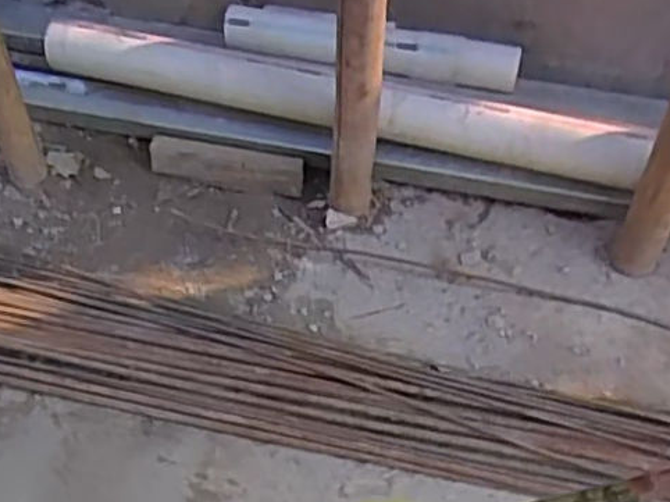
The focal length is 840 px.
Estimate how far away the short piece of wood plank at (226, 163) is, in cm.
148.7
